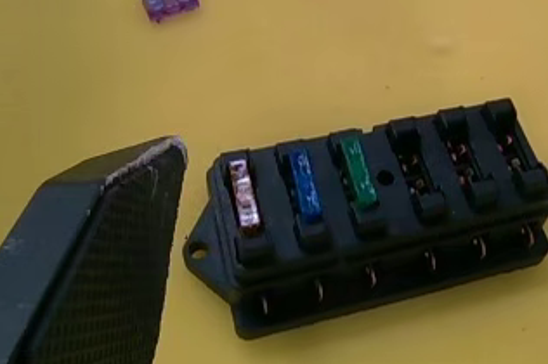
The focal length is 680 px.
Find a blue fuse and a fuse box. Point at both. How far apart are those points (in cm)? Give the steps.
Blue fuse: at (309, 205), depth: about 18.4 cm
Fuse box: at (351, 221), depth: about 19.0 cm
Gap across the image: about 1.2 cm
Depth gap = 19.0 - 18.4 = 0.6 cm
Straight-line distance = sqrt(gap across the image^2 + depth gap^2) = sqrt(1.2^2 + 0.6^2) = 1.3 cm
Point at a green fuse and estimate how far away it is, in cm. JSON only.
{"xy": [363, 188], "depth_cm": 18.9}
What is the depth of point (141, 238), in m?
0.09
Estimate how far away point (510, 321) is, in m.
0.21
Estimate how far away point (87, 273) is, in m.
0.07
